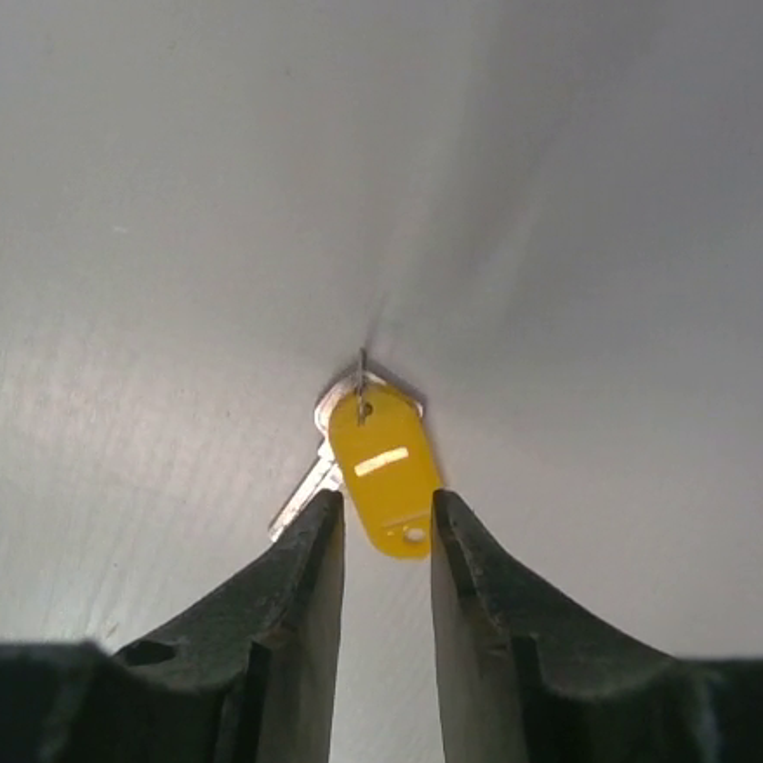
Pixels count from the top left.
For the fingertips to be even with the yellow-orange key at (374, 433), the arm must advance 1.0 in.
